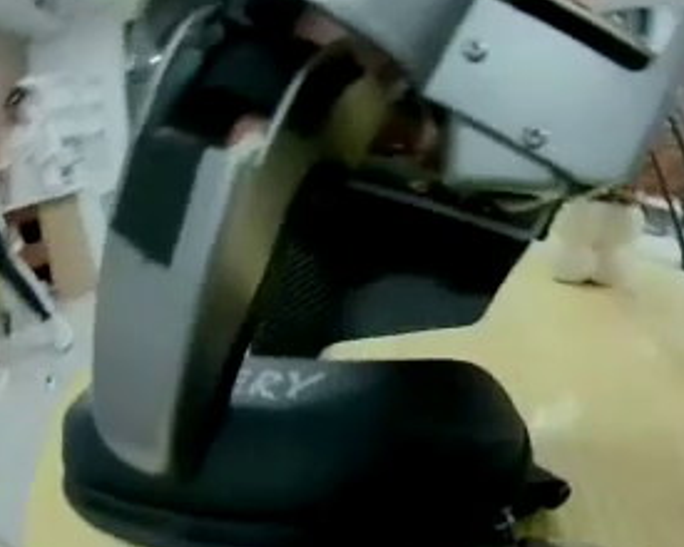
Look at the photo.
The picture puts pixel column 650, row 523 at a depth of three inches.
From where the picture was taken, pixel column 555, row 297 is about eleven inches away.
Along the camera's viewing axis, pixel column 543, row 396 is six inches out.
Along the camera's viewing axis, pixel column 511, row 83 is four inches out.
In the depth comparison of pixel column 269, row 232 and pixel column 533, row 125, the closer one is pixel column 533, row 125.
Going straight from pixel column 555, row 297 to pixel column 511, row 83 covers nine inches.
Looking through the camera, pixel column 585, row 508 is about four inches away.
The distance of pixel column 585, row 508 from pixel column 650, row 523 is about one inch.
